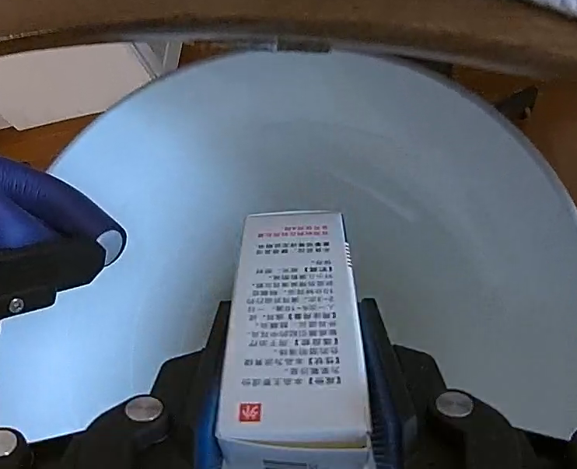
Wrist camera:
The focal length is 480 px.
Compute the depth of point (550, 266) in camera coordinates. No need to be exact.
Depth: 17 cm.
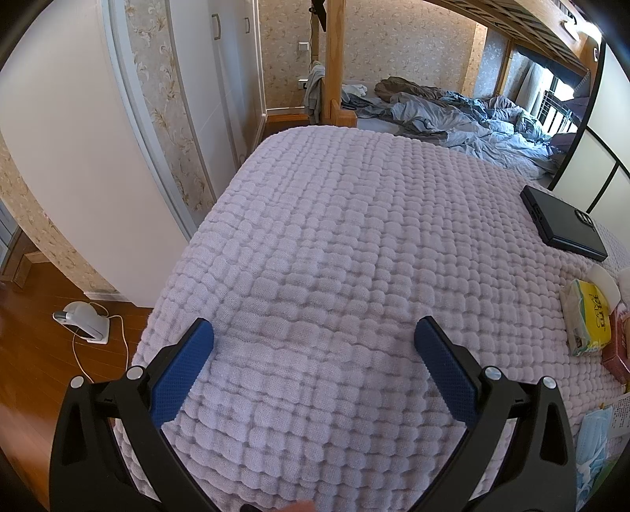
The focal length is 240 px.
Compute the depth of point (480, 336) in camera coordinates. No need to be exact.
Depth: 10 cm.
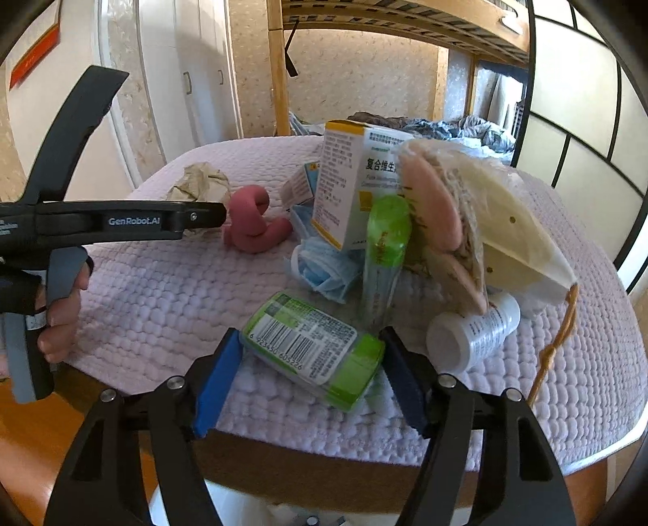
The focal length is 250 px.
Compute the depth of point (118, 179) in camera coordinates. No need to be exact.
Depth: 55 cm.
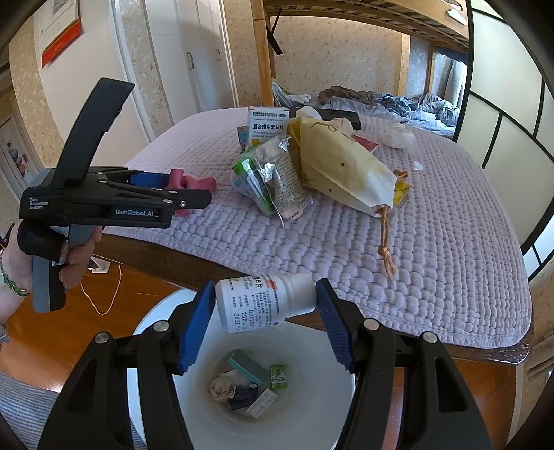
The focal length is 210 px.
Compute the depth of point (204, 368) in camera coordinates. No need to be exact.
Depth: 34 cm.
